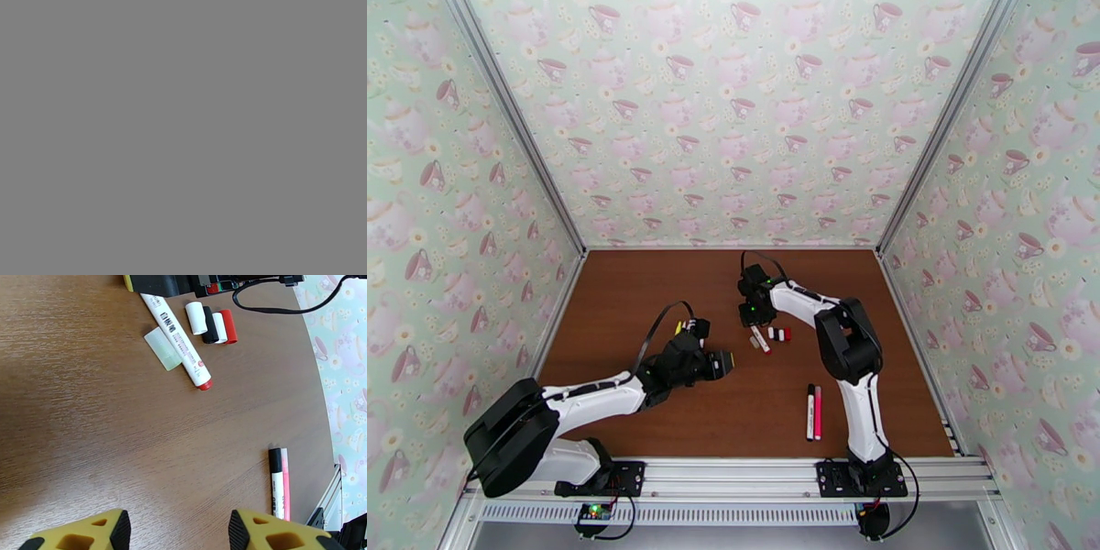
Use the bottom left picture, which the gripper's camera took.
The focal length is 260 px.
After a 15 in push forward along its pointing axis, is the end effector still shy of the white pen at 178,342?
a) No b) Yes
a) No

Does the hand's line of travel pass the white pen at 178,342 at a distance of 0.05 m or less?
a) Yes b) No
a) Yes

